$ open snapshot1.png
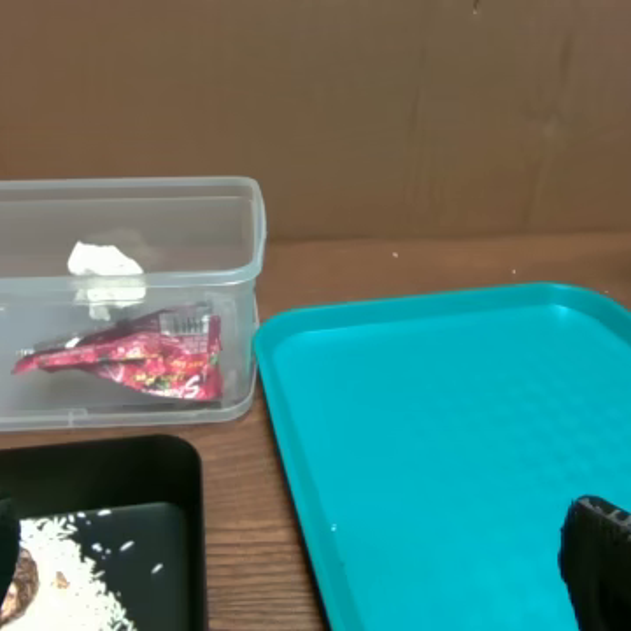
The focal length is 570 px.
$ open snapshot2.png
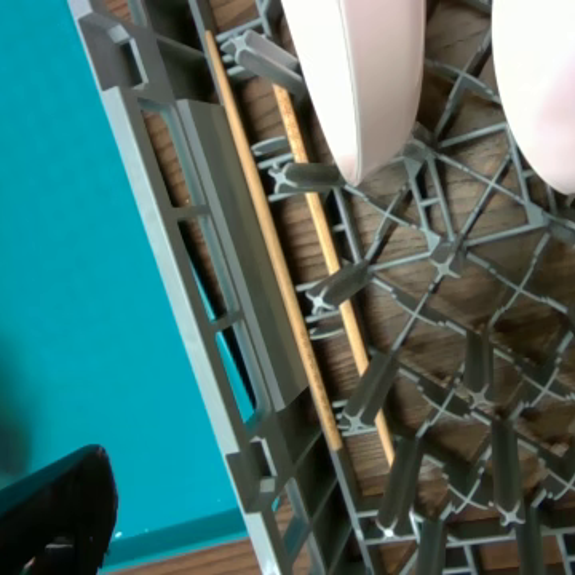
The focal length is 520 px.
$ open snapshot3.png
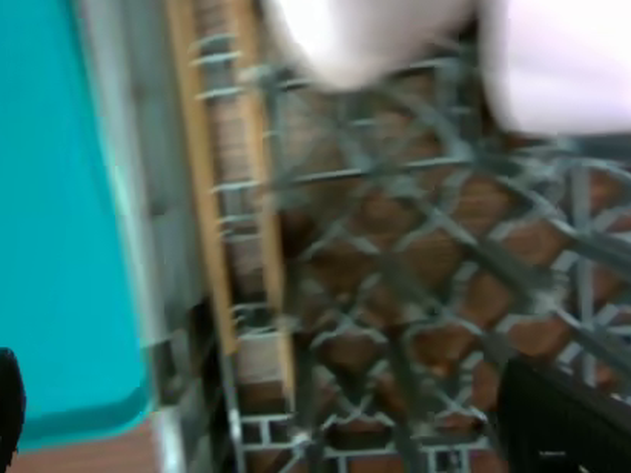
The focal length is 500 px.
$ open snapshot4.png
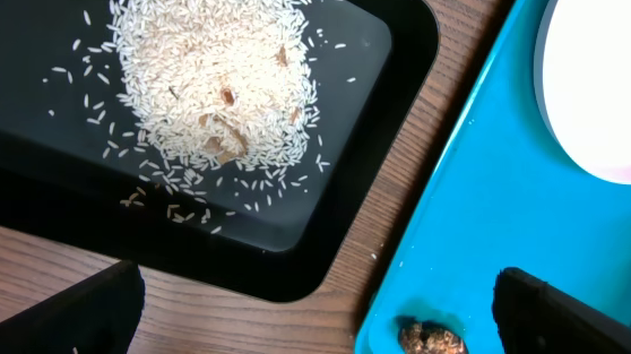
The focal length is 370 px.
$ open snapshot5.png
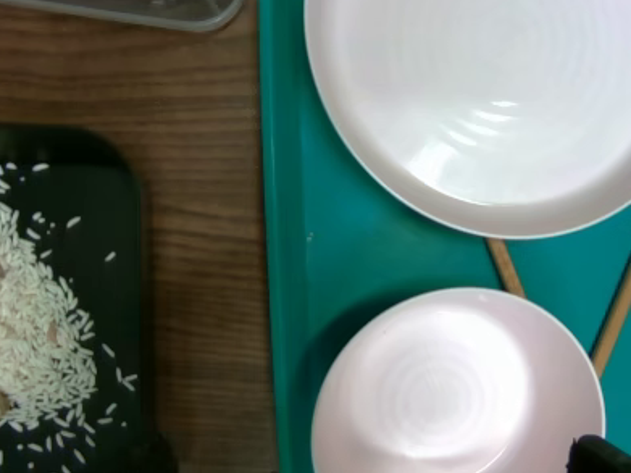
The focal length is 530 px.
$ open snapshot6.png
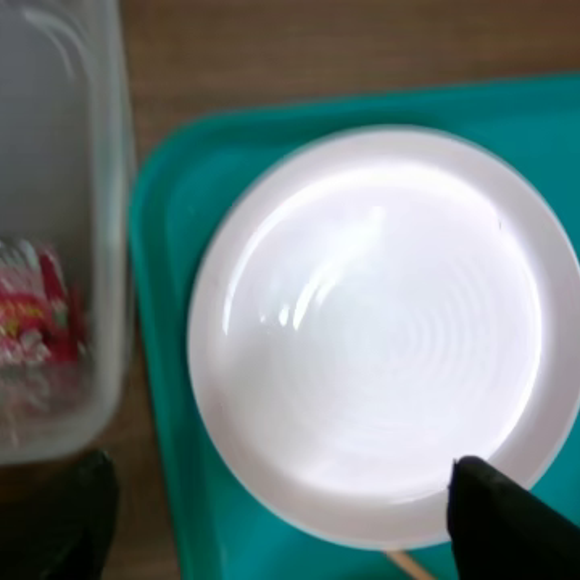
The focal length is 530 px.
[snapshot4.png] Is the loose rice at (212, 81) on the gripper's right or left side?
Horizontally, the loose rice at (212, 81) is offset from the gripper to the left.

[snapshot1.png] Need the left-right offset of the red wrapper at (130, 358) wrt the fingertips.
Measured sideways from the fingers, the position of the red wrapper at (130, 358) is 9.6 centimetres to the left.

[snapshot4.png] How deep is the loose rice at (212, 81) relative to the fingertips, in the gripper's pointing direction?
The approach depth from the fingertips to the loose rice at (212, 81) is about 13.3 centimetres.

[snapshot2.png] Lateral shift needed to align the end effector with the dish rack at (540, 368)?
The TCP must translate sideways to align with the dish rack at (540, 368), by 9.6 centimetres to the right.

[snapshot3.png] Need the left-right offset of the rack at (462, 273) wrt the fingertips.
The TCP must translate sideways to align with the rack at (462, 273), by 11.3 centimetres to the right.

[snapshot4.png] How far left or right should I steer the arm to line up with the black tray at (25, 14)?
Centering the tool tip on the black tray at (25, 14) calls for a sideways translation of 15.1 centimetres to the left.

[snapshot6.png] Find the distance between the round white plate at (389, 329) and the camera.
From where the picture was taken, the round white plate at (389, 329) is about 24.9 centimetres away.

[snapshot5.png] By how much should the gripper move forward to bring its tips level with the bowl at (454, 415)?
In the gripper's forward direction, the gap from the tips to the bowl at (454, 415) measures 12.4 centimetres.

